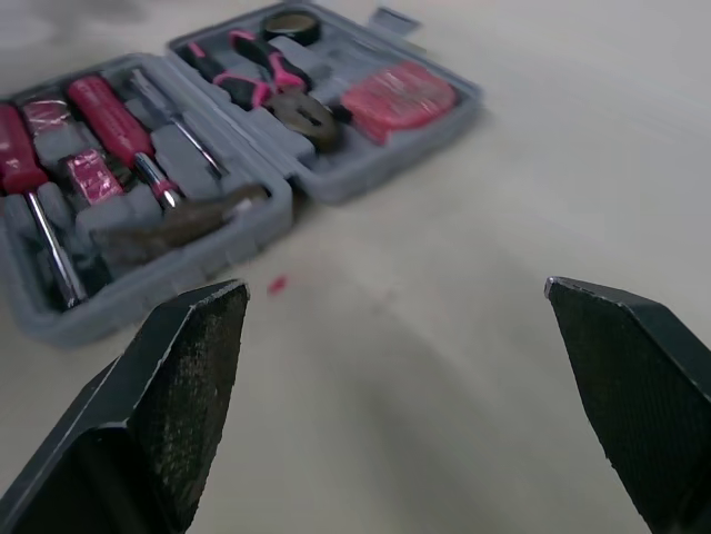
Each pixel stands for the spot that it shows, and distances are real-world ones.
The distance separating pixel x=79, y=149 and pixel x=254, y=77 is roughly 10.8 cm.
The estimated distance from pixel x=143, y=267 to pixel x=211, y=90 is 13.3 cm.
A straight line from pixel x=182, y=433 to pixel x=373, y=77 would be 23.3 cm long.
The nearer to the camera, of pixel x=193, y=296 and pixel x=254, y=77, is pixel x=193, y=296.
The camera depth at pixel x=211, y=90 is 26.1 cm.
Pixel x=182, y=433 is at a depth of 6.5 cm.
